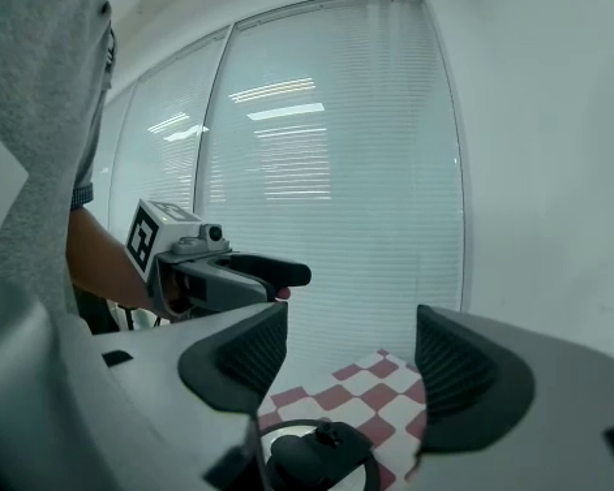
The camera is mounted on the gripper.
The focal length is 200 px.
Input: I'd like the distance from the camera to the surface at (496, 124). (Unit: cm) Format: JSON
Output: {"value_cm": 39.1}
Input: Length of the straight line joining the surface at (348, 296) and the surface at (326, 313)? (Unit: cm) Format: JSON
Output: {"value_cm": 10.2}
Input: I'd like the distance from the camera to the surface at (224, 99). (Unit: cm) Format: JSON
Output: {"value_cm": 77.0}
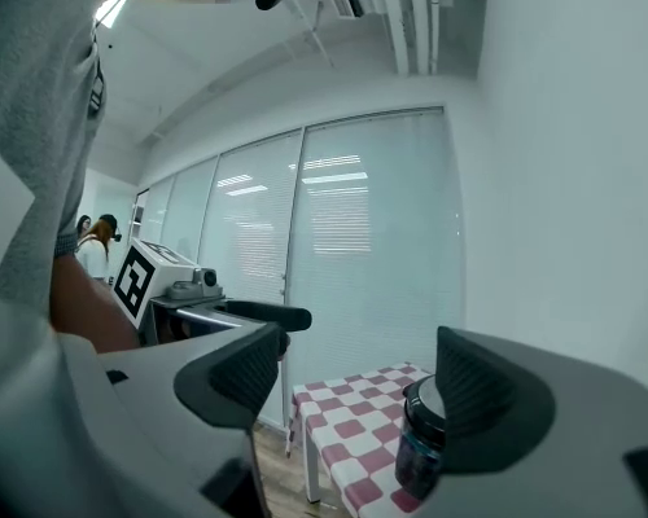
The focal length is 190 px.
Input: I'd like the distance from the camera to the surface at (377, 282). (Unit: cm) Format: JSON
Output: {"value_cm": 105.7}
Input: Length of the straight line joining the surface at (419, 167) and the surface at (455, 112)? (Unit: cm) Format: JSON
Output: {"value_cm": 49.5}
Input: I'd like the distance from the camera to the surface at (399, 170). (Unit: cm) Format: JSON
Output: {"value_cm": 104.3}
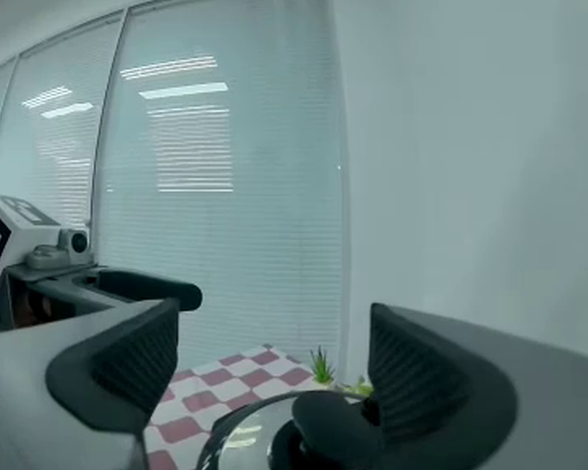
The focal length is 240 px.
Input: I'd like the distance from the camera to the surface at (298, 179). (Unit: cm) Format: JSON
Output: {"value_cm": 85.8}
Input: Length of the straight line joining the surface at (245, 239) and the surface at (478, 311)? (Unit: cm) Format: JSON
Output: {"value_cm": 73.6}
Input: I'd like the distance from the camera to the surface at (245, 239). (Unit: cm) Format: JSON
Output: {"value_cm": 87.5}
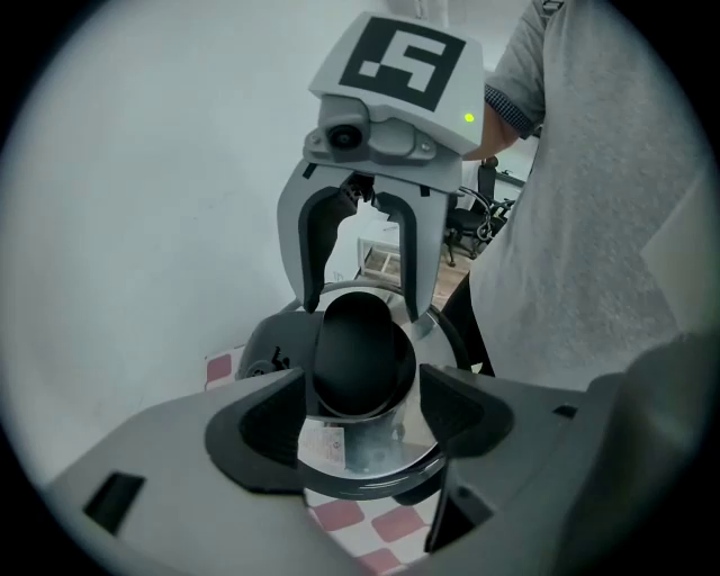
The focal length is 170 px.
Input: I'd like the distance from the camera to the surface at (239, 163). (Unit: cm) Format: JSON
Output: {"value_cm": 31.6}
Input: Length of the straight line joining the surface at (296, 156) and the surface at (284, 179)? (Unit: cm) Format: JSON
Output: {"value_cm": 9.7}
Input: I'd like the distance from the camera to the surface at (428, 149). (Unit: cm) Format: JSON
Output: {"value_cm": 9.6}
